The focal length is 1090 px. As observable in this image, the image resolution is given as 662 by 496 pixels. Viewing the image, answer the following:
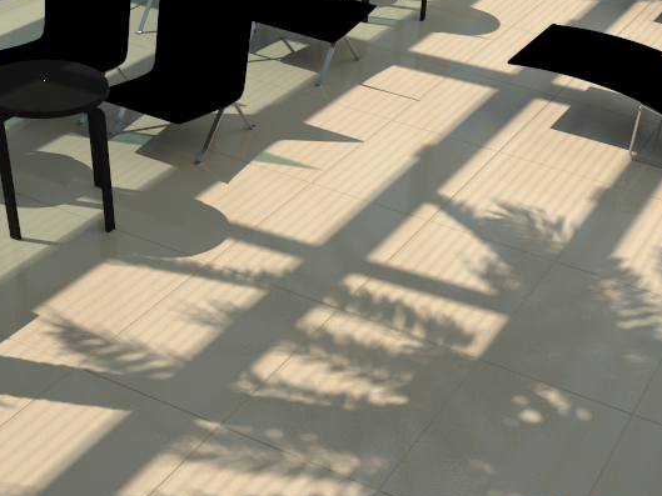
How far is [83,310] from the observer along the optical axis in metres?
5.72

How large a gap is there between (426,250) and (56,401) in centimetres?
237

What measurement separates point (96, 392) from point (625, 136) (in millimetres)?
4468

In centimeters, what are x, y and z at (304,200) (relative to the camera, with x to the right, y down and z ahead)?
(-16, -28, 684)

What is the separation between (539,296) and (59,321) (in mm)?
2579

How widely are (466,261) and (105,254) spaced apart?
203 cm

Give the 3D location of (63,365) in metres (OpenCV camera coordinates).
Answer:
(-1.29, 0.57, 5.32)

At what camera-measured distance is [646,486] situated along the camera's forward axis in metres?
4.76

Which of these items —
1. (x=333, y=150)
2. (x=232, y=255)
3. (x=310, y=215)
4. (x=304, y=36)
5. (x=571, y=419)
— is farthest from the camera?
(x=304, y=36)

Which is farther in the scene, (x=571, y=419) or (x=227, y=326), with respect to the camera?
(x=227, y=326)

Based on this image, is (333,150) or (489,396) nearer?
(489,396)

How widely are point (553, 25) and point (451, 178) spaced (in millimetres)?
1912

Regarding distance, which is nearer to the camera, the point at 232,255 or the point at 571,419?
the point at 571,419

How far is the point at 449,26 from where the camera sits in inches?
375

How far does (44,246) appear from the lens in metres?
6.23

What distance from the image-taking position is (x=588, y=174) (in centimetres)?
737

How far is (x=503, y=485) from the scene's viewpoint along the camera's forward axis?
4.73 meters

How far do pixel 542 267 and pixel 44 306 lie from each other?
2771 millimetres

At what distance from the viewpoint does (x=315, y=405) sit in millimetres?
5149

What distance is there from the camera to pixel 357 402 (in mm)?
5180

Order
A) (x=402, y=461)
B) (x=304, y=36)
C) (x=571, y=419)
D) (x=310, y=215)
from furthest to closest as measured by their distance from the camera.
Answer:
(x=304, y=36)
(x=310, y=215)
(x=571, y=419)
(x=402, y=461)

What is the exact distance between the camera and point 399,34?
931 cm

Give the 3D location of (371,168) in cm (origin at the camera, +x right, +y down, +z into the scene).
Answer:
(26, -51, 726)
